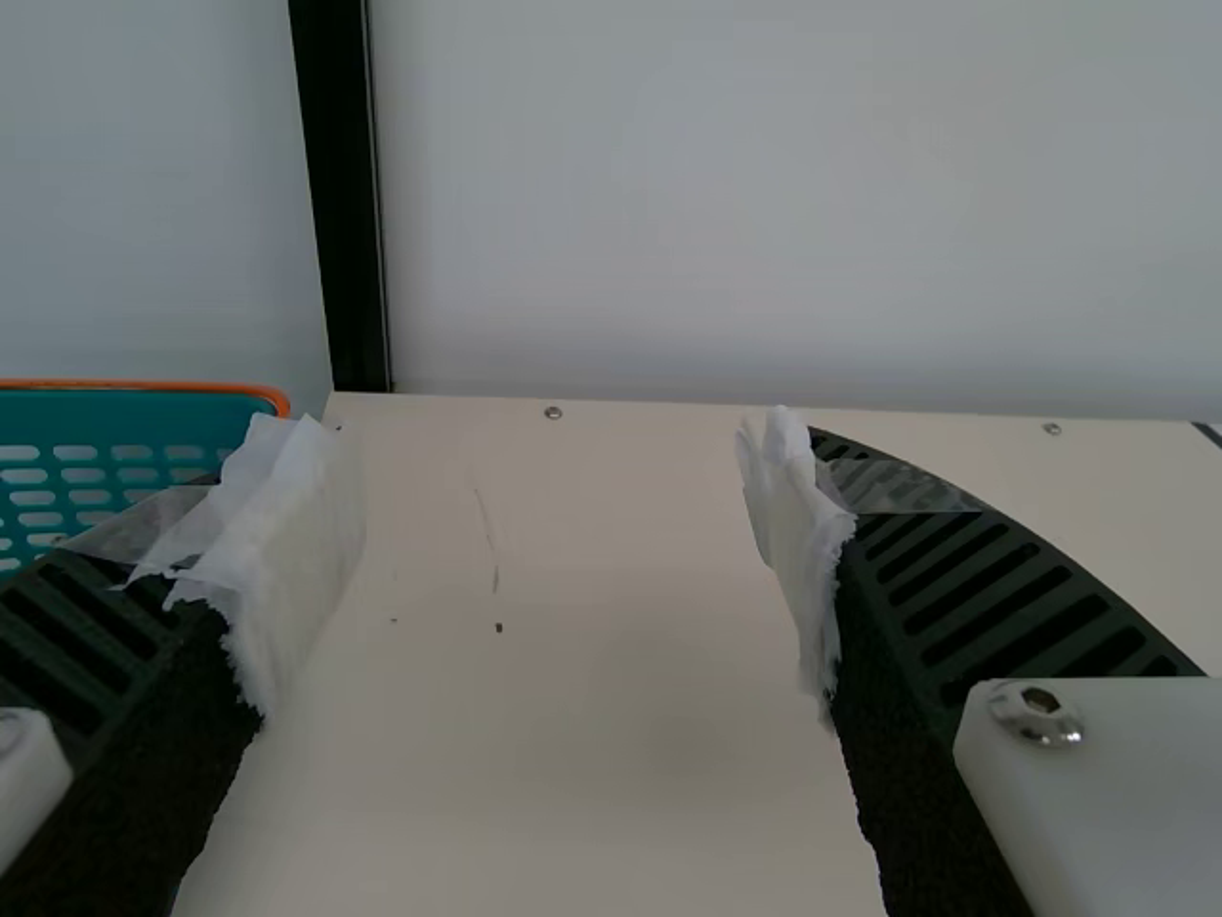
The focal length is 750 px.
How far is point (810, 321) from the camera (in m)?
0.63
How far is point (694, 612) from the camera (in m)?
0.46
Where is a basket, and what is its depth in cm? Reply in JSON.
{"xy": [170, 426], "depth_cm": 48.9}
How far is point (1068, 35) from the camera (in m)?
0.50
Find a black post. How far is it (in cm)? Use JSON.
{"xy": [342, 190], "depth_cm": 49.1}
